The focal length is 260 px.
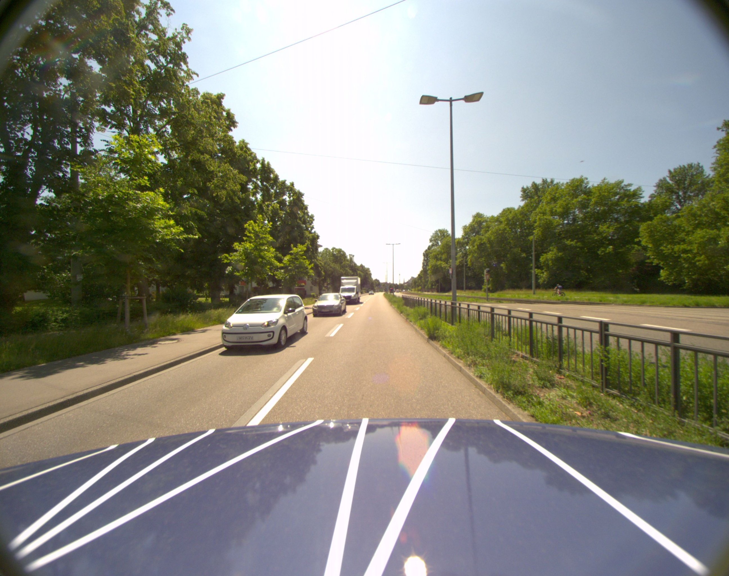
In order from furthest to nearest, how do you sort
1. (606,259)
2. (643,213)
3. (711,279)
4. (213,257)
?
(643,213) → (606,259) → (711,279) → (213,257)

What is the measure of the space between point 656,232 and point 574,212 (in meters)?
18.9

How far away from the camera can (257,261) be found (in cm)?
1607

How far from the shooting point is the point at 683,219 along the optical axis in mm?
32134

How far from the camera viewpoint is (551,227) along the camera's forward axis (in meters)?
52.5

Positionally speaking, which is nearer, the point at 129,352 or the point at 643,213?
the point at 129,352

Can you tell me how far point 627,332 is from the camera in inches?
367

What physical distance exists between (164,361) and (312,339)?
13.4ft

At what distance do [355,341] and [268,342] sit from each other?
111 inches

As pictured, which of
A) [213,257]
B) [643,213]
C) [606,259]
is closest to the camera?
[213,257]

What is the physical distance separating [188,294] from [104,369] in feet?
40.1

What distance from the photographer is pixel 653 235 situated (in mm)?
33872

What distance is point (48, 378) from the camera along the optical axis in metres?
4.88

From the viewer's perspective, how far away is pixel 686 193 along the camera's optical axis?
6010 centimetres

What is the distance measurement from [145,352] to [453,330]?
8967 mm

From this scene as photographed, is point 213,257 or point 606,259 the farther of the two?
point 606,259

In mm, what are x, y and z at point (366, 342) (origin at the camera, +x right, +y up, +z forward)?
(28, -1646, 8127)

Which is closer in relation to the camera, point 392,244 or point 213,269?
point 213,269

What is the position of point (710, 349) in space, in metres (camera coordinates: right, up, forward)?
(9.06, -1.55, 6.74)

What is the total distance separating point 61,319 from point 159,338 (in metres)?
4.77

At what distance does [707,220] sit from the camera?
106 feet

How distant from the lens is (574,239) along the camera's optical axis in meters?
54.7

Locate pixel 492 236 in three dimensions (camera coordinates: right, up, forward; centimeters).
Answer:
(3107, 1336, 6263)
